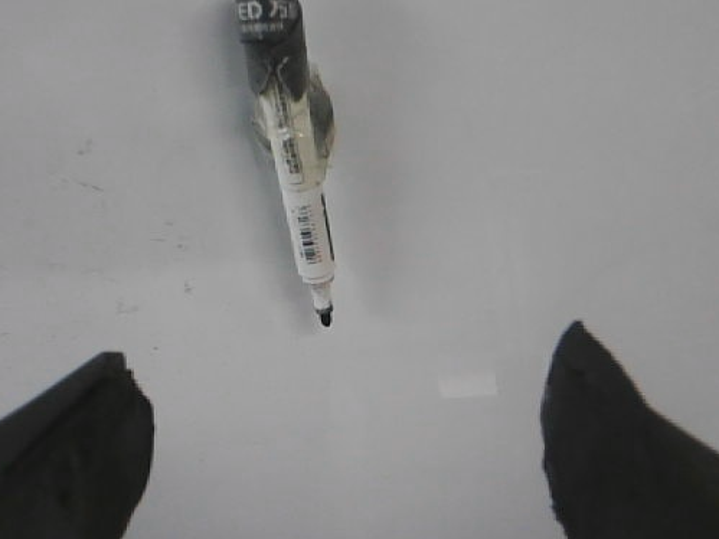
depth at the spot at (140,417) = 4.4 in
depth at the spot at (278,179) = 9.8 in
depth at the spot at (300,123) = 9.3 in
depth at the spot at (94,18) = 9.3 in
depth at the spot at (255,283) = 11.2 in
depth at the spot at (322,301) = 10.8 in
